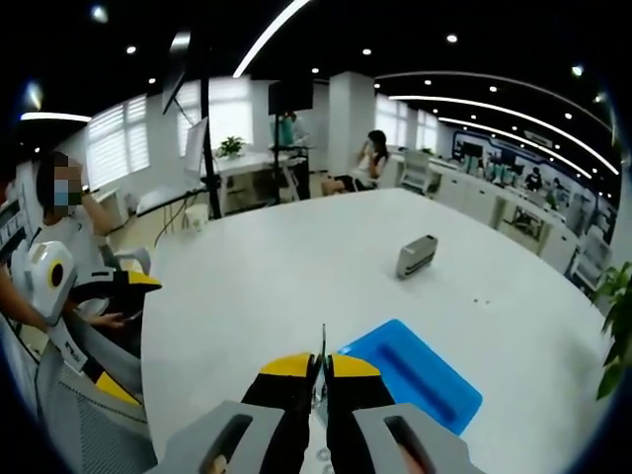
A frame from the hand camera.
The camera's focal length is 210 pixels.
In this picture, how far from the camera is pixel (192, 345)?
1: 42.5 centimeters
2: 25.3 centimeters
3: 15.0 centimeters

2: 25.3 centimeters

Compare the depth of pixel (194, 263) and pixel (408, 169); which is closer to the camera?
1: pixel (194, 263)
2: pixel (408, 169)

1: pixel (194, 263)

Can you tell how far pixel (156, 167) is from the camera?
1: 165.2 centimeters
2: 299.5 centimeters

2: 299.5 centimeters

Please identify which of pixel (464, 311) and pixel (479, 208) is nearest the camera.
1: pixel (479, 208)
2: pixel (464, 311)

2: pixel (464, 311)

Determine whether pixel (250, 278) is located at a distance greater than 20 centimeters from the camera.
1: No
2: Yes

2: Yes

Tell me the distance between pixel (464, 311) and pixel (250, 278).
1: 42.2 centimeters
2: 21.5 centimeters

1: 42.2 centimeters

